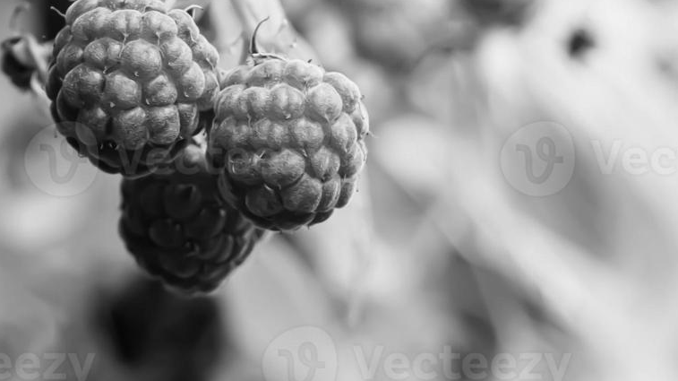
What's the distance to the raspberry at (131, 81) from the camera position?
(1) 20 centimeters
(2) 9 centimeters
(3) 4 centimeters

(1)

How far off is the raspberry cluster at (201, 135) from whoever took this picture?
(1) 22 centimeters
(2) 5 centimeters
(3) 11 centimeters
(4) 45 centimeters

(1)

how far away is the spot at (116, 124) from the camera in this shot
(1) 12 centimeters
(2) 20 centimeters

(2)

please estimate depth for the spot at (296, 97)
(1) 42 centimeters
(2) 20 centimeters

(2)

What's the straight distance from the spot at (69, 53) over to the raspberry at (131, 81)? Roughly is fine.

1 centimeter

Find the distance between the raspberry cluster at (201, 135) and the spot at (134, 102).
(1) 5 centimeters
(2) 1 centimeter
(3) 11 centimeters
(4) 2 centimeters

(4)

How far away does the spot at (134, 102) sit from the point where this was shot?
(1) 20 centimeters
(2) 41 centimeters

(1)

